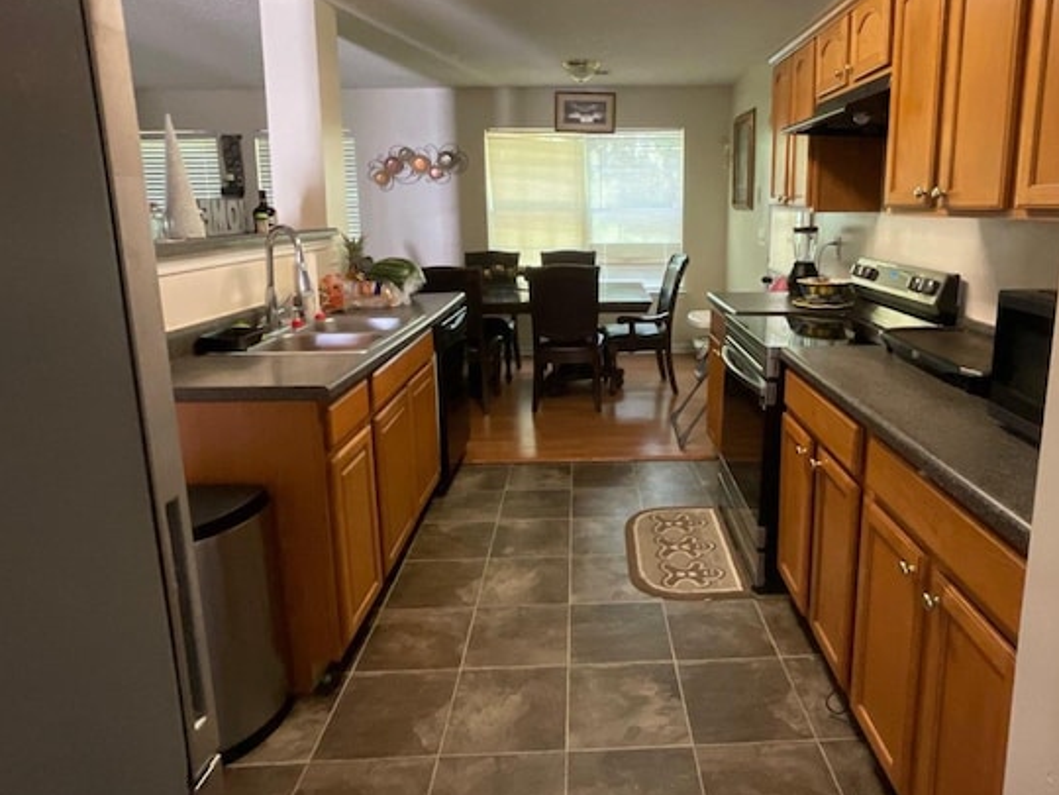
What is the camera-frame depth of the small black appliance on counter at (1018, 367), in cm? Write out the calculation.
Opposite edges: (1029, 290), (1013, 432)
Real size across the line of sight ≈ 30.4 cm
Size in pixels = √((1029 − 1013)² + (432 − 290)²) = 143 px
Focal length ≈ 660 px
Depth = focal length × real size / size in pixels = 660 × 30.4 / 143 = 140.3 cm
